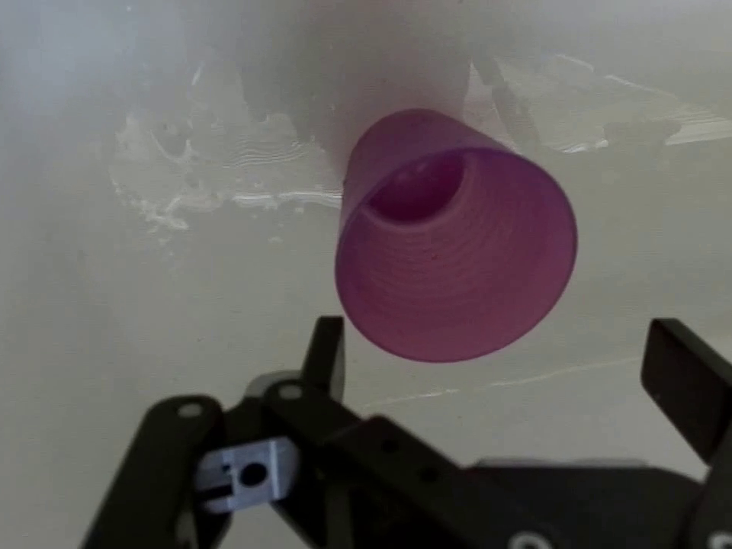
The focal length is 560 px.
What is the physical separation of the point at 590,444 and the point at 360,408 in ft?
0.414

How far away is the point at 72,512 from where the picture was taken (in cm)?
21.7

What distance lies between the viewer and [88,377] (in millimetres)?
235

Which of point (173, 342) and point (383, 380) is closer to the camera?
point (173, 342)

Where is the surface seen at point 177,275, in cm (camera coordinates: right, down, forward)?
(-8.5, 0.1, 25.6)

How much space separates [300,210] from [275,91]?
52mm

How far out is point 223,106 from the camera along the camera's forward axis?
0.713ft

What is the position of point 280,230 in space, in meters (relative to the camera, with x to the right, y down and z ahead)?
(-0.038, -0.019, 0.249)

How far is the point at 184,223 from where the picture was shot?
242mm

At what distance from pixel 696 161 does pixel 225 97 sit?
21.1 cm

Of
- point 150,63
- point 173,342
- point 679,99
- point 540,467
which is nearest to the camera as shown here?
point 540,467

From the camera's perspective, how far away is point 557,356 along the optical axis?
0.306 meters

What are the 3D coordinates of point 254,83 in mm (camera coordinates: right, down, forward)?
(-42, -73, 214)

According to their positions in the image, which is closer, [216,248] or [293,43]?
[293,43]

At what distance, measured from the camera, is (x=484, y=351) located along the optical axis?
0.191 m

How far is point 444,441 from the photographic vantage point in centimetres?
30.4

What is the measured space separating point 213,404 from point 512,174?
0.141m

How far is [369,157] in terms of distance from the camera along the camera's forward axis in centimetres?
19.9

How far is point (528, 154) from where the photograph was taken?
24.4 centimetres

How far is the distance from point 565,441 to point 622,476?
226mm

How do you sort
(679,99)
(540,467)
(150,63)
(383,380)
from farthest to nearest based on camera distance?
(383,380), (679,99), (150,63), (540,467)

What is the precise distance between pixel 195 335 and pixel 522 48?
0.640 feet

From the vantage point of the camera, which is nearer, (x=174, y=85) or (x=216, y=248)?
(x=174, y=85)
